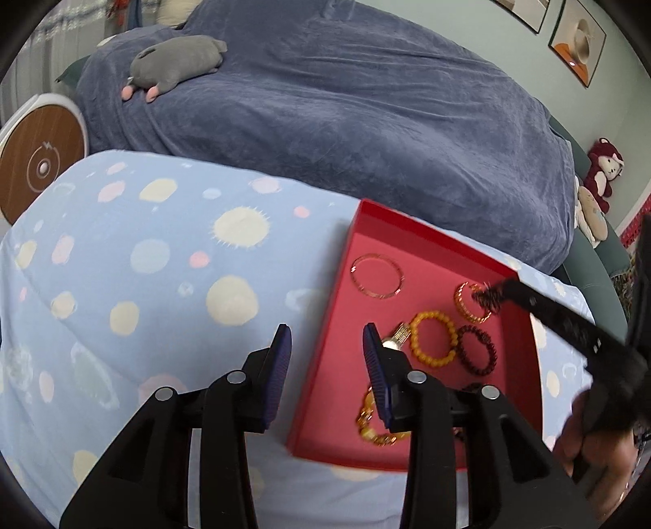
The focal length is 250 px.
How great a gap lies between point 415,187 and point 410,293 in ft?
1.815

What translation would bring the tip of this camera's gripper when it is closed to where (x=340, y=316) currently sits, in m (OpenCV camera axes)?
(0.013, 0.012, 0.092)

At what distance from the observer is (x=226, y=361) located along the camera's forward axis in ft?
0.570

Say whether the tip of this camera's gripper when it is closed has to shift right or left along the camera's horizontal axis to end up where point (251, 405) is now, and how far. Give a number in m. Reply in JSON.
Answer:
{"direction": "left", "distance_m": 0.024}

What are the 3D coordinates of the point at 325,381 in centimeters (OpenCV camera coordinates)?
(0.0, 9.2, 18.3)

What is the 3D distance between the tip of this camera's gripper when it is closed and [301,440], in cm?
9.6

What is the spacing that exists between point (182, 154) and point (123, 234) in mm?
589

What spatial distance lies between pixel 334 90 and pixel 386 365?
1.041 metres

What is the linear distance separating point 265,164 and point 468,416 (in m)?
0.748

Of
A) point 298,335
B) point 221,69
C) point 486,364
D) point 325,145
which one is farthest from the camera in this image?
point 221,69

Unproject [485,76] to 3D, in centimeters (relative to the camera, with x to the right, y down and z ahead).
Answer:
(82.4, -97.2, 81.6)

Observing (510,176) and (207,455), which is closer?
(207,455)

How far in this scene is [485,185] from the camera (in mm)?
713

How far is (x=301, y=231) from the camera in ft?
0.911

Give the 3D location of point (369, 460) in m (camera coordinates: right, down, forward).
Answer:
(0.033, 0.152, 0.148)

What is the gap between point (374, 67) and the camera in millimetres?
785

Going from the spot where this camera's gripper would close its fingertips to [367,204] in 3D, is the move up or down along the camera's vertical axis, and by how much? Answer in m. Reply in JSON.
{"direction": "up", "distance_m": 0.099}

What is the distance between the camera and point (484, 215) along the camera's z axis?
74.0 cm

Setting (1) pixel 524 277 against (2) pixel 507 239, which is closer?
(1) pixel 524 277

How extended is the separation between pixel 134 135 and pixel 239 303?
838mm

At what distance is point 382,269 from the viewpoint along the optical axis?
0.270 metres

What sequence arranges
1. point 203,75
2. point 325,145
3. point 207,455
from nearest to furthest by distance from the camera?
point 207,455 → point 325,145 → point 203,75

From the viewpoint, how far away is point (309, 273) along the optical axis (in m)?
0.245

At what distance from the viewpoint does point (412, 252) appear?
11.55 inches

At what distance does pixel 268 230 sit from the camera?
0.877 feet

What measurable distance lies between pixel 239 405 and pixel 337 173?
705 mm

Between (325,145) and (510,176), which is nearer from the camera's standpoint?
(325,145)
